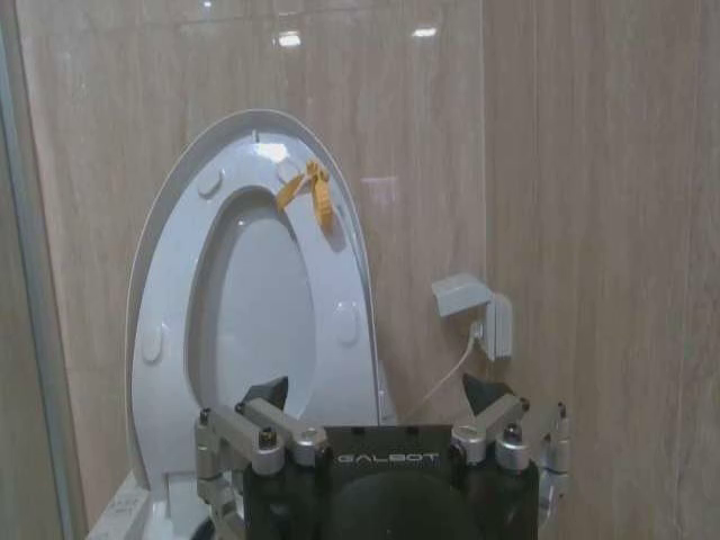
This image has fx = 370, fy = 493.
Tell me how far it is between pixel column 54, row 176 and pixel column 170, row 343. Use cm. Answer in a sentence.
The straight-line distance between pixel column 54, row 176 and pixel column 170, row 343 is 61 centimetres.
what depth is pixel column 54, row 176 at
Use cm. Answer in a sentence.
In camera coordinates, pixel column 54, row 176 has a depth of 88 centimetres.
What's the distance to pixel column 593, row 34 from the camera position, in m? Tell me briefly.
Pixel column 593, row 34 sits 0.47 metres from the camera.
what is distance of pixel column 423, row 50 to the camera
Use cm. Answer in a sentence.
In camera coordinates, pixel column 423, row 50 has a depth of 86 centimetres.
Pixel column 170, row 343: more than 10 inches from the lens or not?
Yes
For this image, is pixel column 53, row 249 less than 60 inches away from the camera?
Yes
